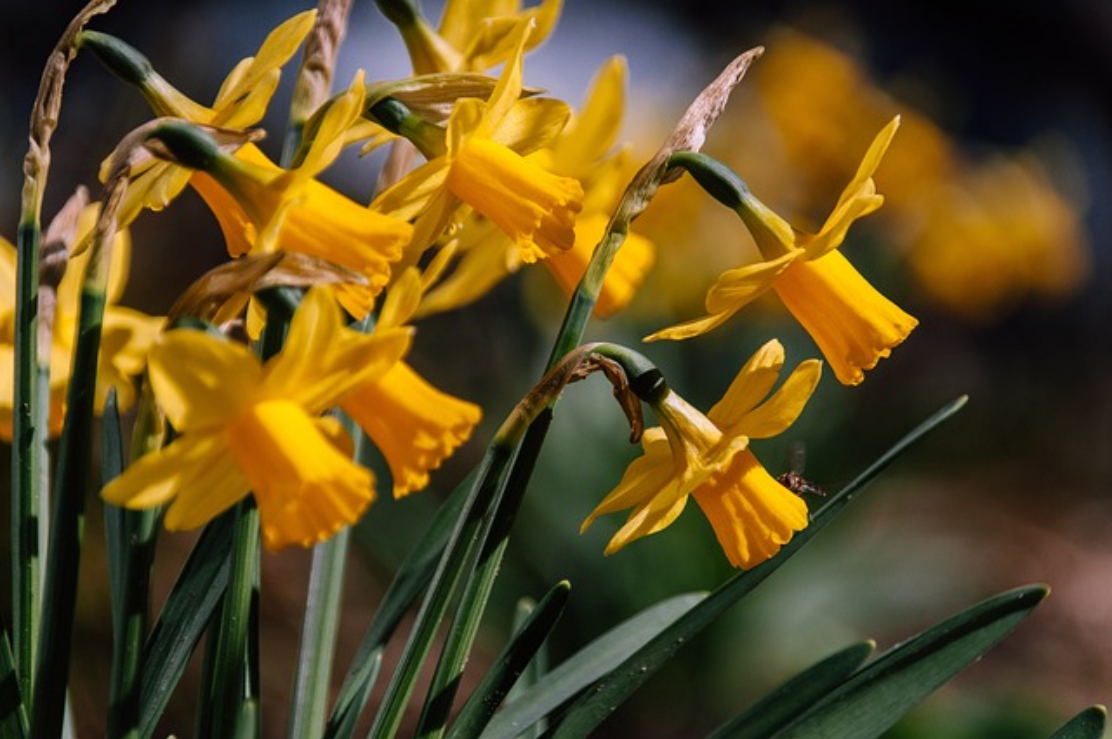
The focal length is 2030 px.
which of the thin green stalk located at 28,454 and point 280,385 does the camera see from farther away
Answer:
the thin green stalk located at 28,454
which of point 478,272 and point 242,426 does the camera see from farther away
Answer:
point 478,272
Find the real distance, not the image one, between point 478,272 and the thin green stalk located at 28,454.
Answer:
0.107 m
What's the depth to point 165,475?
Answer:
0.318 m
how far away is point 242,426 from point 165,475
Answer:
0.015 m
